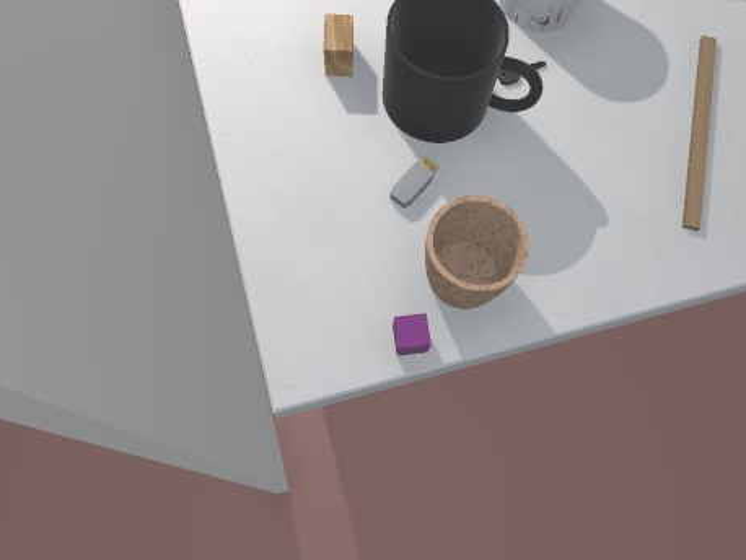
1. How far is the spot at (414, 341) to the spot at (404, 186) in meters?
approx. 0.130 m
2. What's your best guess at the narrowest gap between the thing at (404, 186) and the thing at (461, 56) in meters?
approx. 0.018 m
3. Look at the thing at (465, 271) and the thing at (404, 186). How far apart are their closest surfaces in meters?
approx. 0.040 m
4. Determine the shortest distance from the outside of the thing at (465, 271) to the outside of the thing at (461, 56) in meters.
approx. 0.081 m
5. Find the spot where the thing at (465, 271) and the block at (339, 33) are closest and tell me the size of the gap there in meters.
approx. 0.163 m
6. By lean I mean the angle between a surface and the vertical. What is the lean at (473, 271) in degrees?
approx. 90 degrees
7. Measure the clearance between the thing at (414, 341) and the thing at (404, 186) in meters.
approx. 0.094 m
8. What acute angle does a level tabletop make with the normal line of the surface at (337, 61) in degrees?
approx. 0 degrees
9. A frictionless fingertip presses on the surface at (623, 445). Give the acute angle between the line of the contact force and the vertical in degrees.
approx. 0 degrees
